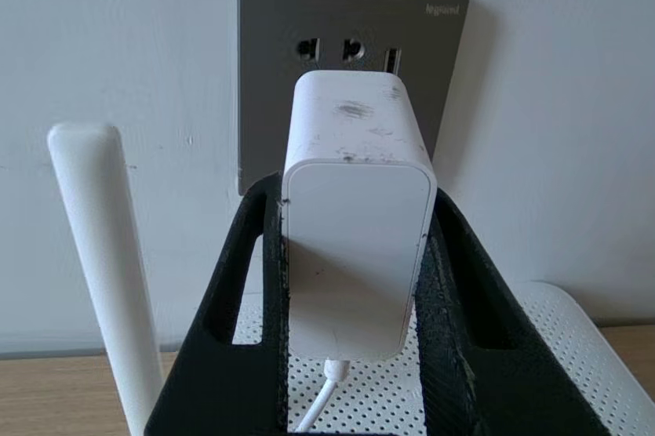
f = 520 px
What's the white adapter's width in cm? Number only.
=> 2.8
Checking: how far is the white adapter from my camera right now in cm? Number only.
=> 9.3
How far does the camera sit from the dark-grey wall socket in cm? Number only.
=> 19.0
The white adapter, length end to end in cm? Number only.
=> 6.8
